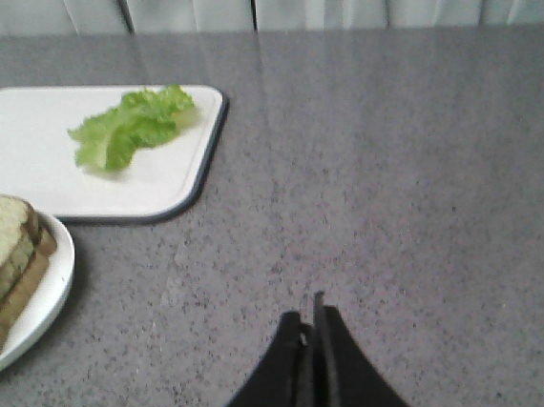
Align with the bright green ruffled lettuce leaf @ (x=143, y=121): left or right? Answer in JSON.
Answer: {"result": "left"}
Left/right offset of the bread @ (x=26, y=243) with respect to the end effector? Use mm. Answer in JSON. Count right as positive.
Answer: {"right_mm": -213}
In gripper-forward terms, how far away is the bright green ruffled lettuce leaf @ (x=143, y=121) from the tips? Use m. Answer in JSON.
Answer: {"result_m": 0.396}
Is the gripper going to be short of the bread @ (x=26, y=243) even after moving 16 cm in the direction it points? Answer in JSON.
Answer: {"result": true}
